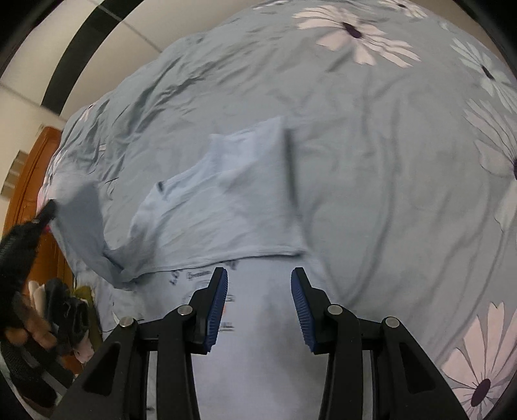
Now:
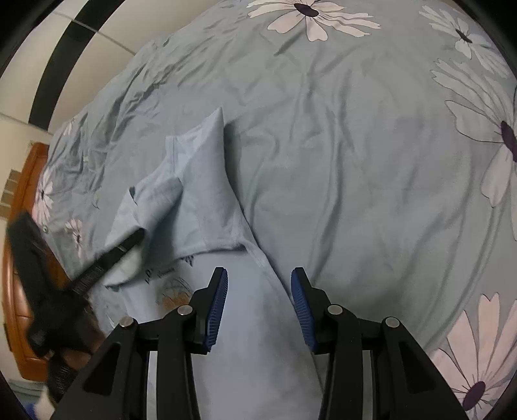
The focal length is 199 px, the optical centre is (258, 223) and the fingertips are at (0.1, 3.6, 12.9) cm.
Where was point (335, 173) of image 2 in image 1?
[387, 195]
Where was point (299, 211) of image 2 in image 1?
[354, 225]
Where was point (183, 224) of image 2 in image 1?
[228, 227]
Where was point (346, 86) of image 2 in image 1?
[396, 115]
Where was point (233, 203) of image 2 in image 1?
[292, 211]
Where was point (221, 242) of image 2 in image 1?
[281, 249]
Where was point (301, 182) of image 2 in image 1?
[358, 199]
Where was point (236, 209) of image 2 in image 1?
[295, 218]
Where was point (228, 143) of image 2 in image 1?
[288, 151]
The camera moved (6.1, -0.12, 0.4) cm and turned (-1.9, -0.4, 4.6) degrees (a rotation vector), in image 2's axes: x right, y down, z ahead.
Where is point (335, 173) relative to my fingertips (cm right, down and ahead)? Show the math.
Same point in image 1: (387, 195)
Lens distortion: too large to triangulate
Depth ≈ 16.7 cm
Right of the camera ≈ 7.0 cm
Down from the camera ≈ -4.5 cm
Offset = (right, down, depth) - fingertips = (7.0, -4.5, 16.7) - (0.1, 3.6, 12.9) = (6.9, -8.1, 3.8) cm
Between the fingers? no
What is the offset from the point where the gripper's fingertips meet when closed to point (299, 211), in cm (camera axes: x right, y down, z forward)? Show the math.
Same point in image 1: (354, 225)
Lens distortion: too large to triangulate
Depth ≈ 18.1 cm
Right of the camera = (x - centre x) · depth / focal length = (299 - 258) · 18.1 / 199 = 3.7 cm
Down from the camera = (y - centre y) · depth / focal length = (211 - 223) · 18.1 / 199 = -1.1 cm
Offset = (right, down, depth) - fingertips = (3.7, -1.1, 18.1) - (0.1, 3.6, 12.9) = (3.6, -4.7, 5.2) cm
Between the fingers? no
